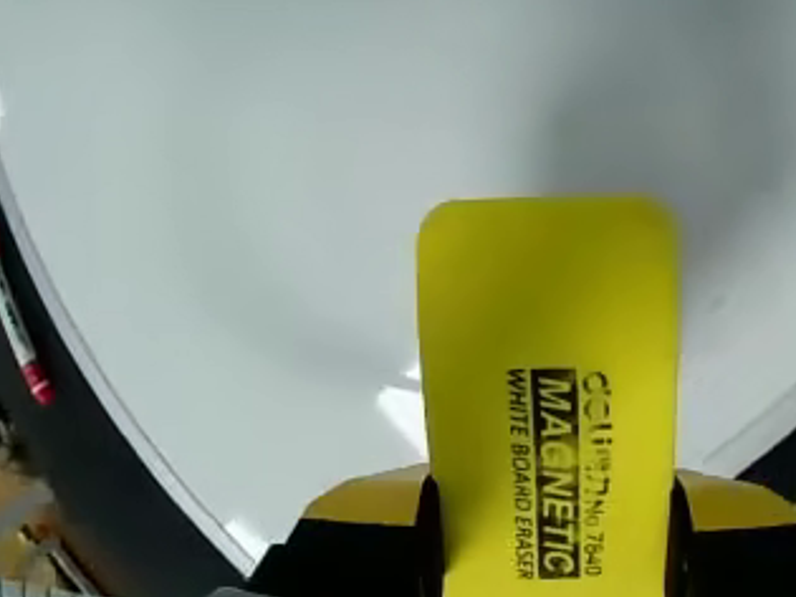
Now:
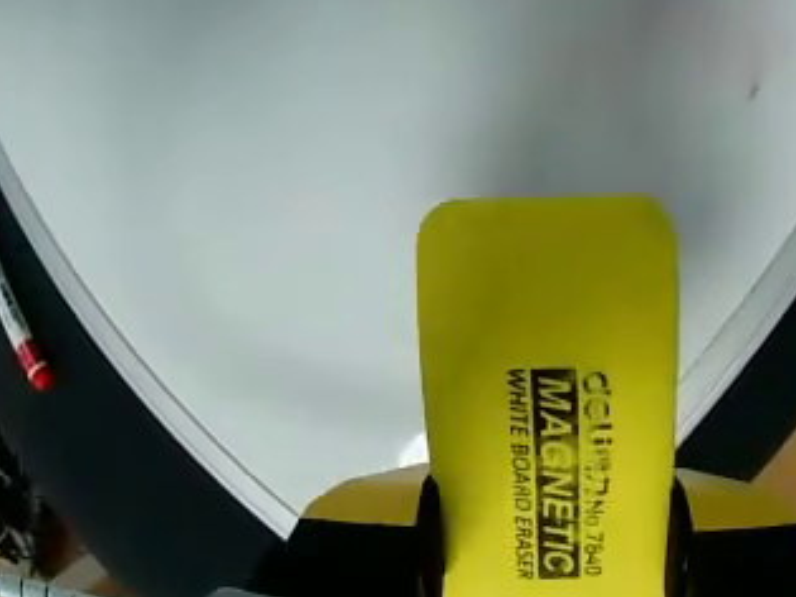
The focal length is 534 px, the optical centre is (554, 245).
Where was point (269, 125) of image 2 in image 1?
[241, 260]
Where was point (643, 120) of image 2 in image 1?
hidden
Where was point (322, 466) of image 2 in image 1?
[277, 537]
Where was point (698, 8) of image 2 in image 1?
[682, 227]
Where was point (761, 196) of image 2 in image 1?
[691, 423]
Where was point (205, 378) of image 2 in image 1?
[186, 449]
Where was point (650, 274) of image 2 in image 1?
moved
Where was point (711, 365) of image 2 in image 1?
hidden
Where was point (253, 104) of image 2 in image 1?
[227, 235]
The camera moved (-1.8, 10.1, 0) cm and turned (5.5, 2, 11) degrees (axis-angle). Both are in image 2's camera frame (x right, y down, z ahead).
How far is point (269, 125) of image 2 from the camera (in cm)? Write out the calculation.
Match in image 1: (241, 260)
Lens distortion: too large to triangulate
Depth by eye ~ 19.4 cm
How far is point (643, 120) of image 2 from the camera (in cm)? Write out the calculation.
Match in image 1: hidden, so can't triangulate
Depth by eye ~ 19.9 cm
